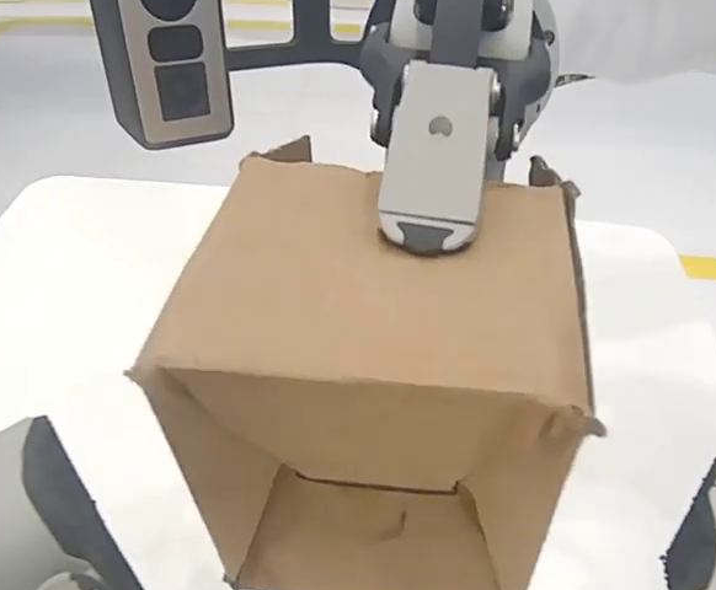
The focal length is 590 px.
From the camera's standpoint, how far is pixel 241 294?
114 mm

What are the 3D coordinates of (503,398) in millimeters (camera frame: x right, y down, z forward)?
(24, 17, 94)

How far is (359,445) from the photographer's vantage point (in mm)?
112

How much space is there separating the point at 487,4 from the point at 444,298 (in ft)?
0.28

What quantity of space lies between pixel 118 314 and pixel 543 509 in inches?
15.71

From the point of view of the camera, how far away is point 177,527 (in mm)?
307

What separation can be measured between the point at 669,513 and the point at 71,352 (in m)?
0.40

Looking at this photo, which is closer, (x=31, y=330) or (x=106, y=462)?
(x=106, y=462)

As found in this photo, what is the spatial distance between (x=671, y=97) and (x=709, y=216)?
0.89m

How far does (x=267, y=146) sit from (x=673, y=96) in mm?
1662

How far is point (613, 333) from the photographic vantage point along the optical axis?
44.9 centimetres

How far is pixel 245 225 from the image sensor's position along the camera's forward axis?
0.13 meters

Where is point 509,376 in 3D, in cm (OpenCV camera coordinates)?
(2.5, 1.3, 9.5)

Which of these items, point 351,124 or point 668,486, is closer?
point 668,486

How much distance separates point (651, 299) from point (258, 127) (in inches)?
72.84

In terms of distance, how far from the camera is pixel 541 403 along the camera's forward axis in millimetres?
92

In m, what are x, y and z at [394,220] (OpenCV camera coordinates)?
(0.007, -0.015, 0.125)

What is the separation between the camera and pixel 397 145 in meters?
0.13

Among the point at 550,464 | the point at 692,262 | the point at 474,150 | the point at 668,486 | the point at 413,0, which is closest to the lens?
the point at 550,464

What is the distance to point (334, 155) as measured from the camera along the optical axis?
2.00 metres

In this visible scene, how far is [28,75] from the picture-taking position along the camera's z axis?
2.51m

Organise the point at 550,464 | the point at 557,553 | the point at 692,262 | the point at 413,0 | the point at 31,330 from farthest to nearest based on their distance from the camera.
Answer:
1. the point at 692,262
2. the point at 31,330
3. the point at 557,553
4. the point at 413,0
5. the point at 550,464

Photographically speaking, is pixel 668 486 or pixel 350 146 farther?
pixel 350 146
